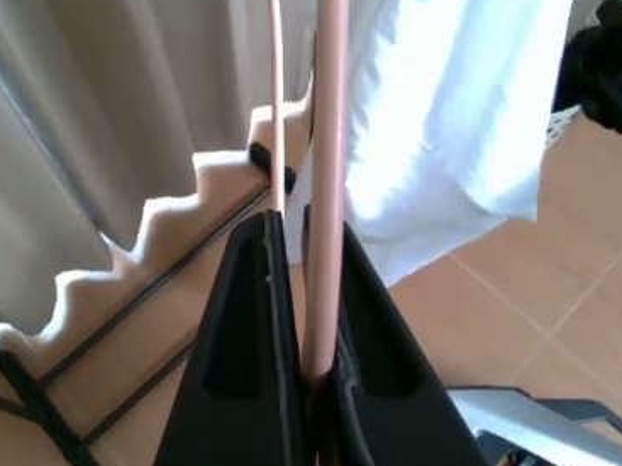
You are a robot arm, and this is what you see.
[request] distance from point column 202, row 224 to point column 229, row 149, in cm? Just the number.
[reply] 19.2
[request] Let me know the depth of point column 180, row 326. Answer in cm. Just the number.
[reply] 118.9
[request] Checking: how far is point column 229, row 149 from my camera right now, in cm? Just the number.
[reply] 132.1
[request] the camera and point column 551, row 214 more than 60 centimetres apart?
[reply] Yes.
